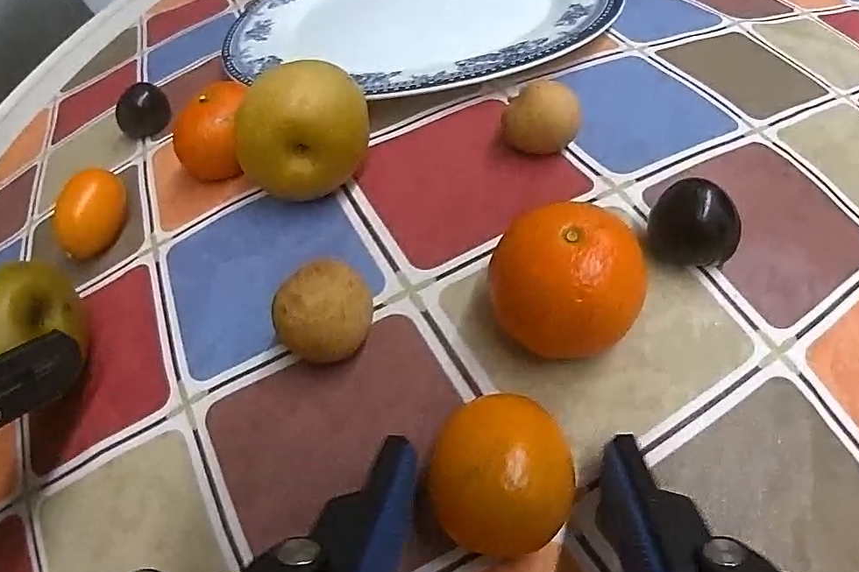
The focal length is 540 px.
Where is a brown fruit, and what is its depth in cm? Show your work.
Location: (323, 307)
Edges: (293, 351), (355, 271)
Apparent size = √((355 - 293)² + (351 - 271)²) = 101 px
True size ≈ 2.6 cm
Depth = focal length × true size / apparent size = 540 × 2.6 / 101 = 13.9 cm
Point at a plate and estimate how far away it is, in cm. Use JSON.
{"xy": [454, 7], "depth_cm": 25.8}
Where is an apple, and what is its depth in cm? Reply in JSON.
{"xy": [303, 118], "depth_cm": 14.9}
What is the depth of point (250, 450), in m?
0.129
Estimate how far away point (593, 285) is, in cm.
12.0
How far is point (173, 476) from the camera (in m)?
0.124
